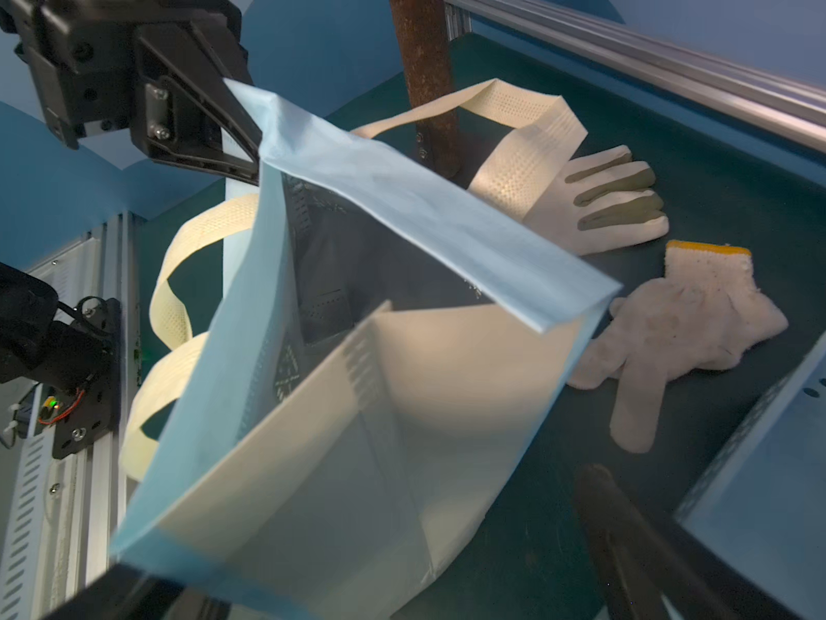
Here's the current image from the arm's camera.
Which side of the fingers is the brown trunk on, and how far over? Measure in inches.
1 in right

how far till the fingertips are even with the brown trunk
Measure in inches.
14 in

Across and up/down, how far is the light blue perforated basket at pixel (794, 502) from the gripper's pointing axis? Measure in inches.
10 in right, 5 in down

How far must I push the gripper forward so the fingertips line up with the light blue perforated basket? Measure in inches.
3 in

